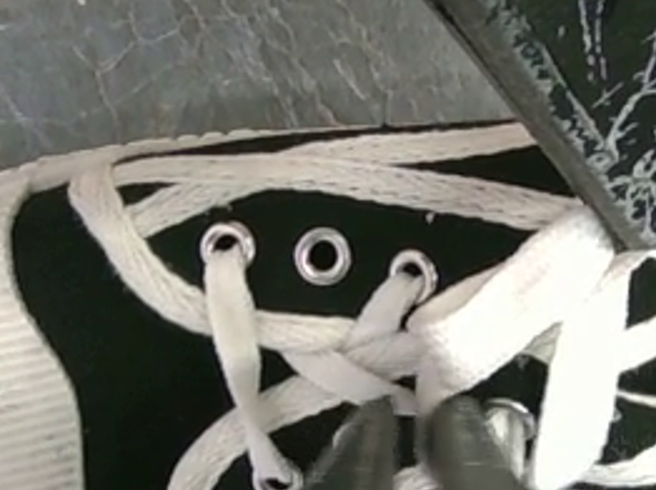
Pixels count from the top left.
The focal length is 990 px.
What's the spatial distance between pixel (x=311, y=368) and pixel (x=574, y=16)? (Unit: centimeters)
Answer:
8.1 centimeters
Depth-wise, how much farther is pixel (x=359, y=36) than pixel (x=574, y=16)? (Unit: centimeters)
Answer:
11.4 centimeters farther.
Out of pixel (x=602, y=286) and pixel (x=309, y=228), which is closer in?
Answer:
Pixel (x=602, y=286) is closer.
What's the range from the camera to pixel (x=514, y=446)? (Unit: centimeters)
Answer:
I'd estimate 13.6 centimeters.
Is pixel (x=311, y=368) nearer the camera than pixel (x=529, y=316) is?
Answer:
No
